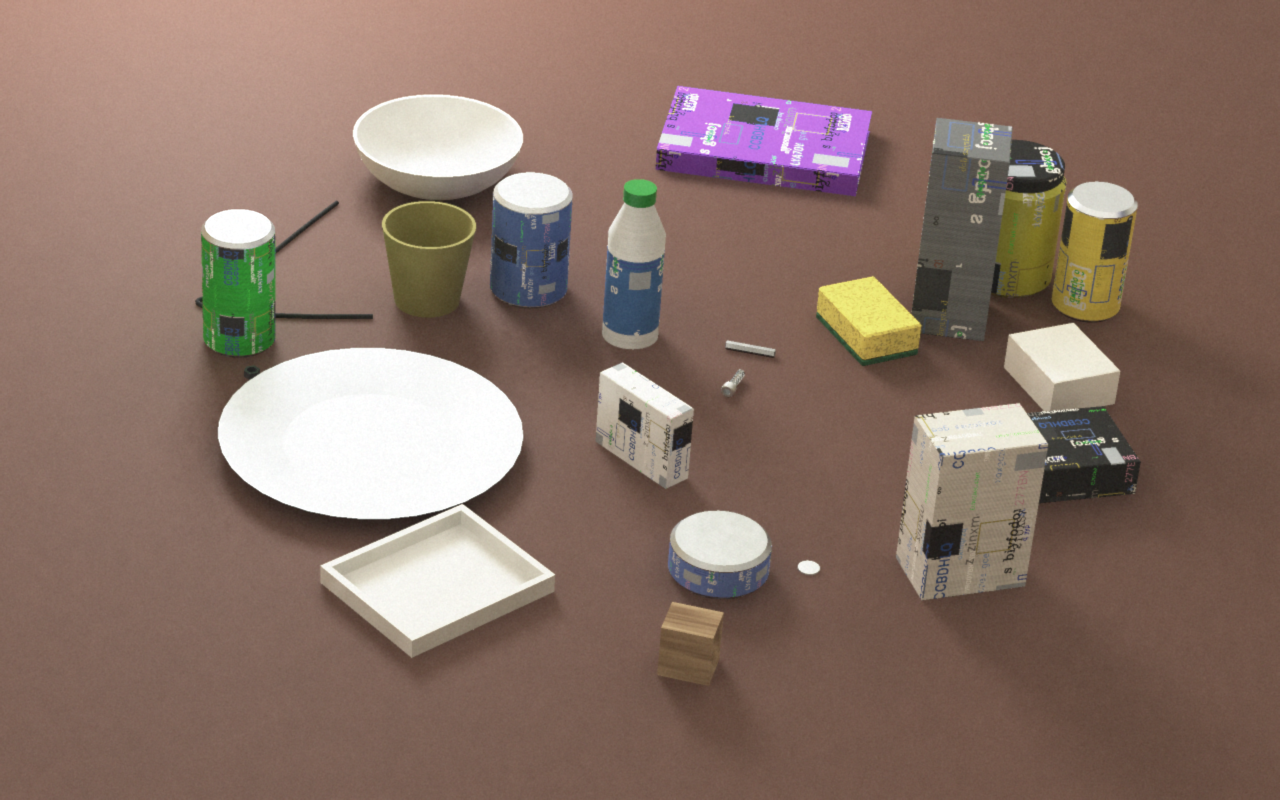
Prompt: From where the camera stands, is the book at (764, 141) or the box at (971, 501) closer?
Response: the box

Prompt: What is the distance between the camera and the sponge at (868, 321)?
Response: 2.87 m

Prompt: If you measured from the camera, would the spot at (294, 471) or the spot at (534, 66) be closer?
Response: the spot at (294, 471)

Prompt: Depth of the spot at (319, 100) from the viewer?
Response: 3.23 m

